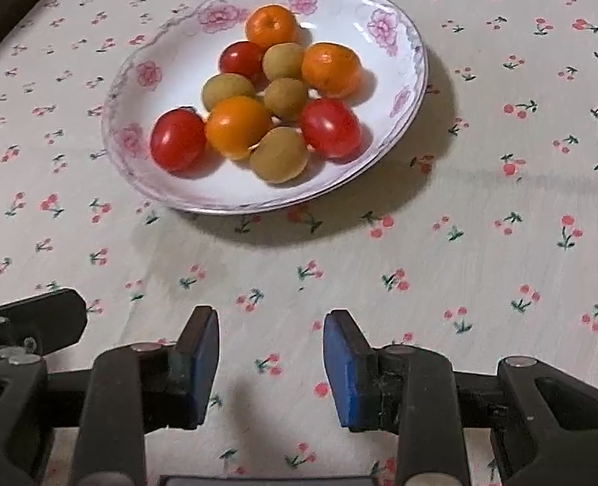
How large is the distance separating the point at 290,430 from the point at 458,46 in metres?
0.246

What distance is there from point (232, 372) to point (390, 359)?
157 mm

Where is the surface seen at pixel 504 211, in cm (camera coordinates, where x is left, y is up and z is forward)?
(-10.1, 1.4, 26.1)

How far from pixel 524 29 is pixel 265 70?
170 mm

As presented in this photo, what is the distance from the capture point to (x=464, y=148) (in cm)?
28.6

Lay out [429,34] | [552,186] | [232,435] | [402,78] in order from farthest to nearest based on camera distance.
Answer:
[429,34] → [402,78] → [552,186] → [232,435]

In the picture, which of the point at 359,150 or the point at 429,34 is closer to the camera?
the point at 359,150

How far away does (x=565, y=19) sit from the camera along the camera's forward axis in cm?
31.6

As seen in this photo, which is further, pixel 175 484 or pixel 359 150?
pixel 359 150

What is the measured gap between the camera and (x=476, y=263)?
25.2 cm

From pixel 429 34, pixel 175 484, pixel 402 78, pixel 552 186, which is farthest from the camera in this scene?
pixel 429 34

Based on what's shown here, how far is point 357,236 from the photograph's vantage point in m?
0.271

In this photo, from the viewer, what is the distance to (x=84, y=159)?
1.098 ft

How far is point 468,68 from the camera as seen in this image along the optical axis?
31.3 cm

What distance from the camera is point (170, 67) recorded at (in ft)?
1.118

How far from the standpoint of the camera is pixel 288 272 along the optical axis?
270mm

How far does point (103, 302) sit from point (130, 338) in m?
0.028

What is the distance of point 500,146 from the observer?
0.281m

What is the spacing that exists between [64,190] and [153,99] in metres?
0.080

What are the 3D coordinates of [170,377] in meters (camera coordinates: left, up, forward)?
(0.024, -0.026, 0.102)

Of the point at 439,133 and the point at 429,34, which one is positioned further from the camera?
the point at 429,34

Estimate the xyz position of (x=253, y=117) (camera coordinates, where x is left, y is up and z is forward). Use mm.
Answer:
(23, 64, 282)

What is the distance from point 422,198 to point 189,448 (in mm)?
164
